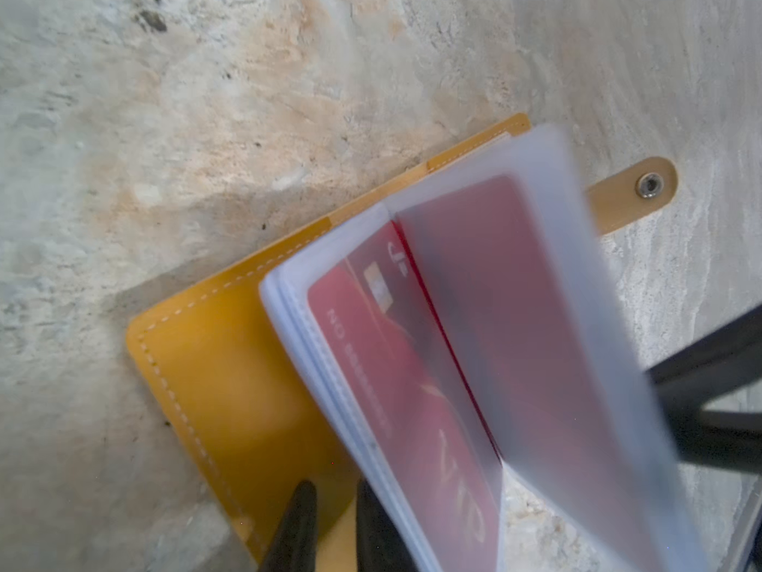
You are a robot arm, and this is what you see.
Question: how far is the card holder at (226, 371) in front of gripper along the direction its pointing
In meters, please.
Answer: Something like 0.009 metres.

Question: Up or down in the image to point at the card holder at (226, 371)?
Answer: Camera frame says up.

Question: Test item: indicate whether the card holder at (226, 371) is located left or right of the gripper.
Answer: Left!

